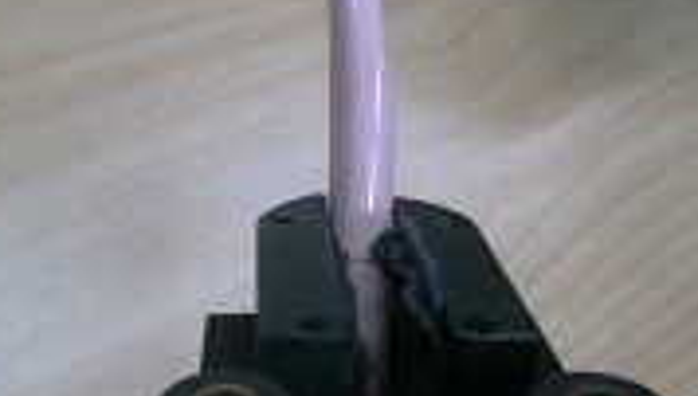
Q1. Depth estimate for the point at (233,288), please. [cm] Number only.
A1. 19.8

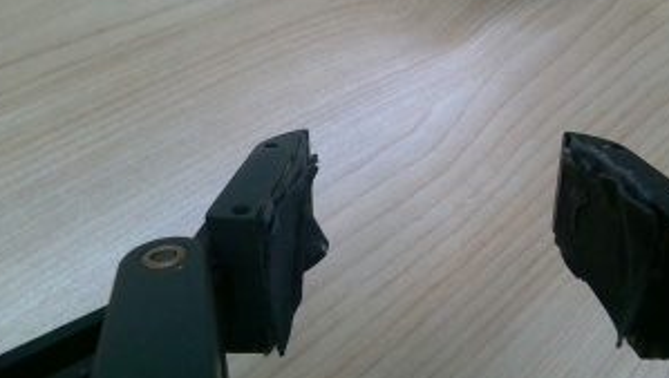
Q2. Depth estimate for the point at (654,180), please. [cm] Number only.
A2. 7.5

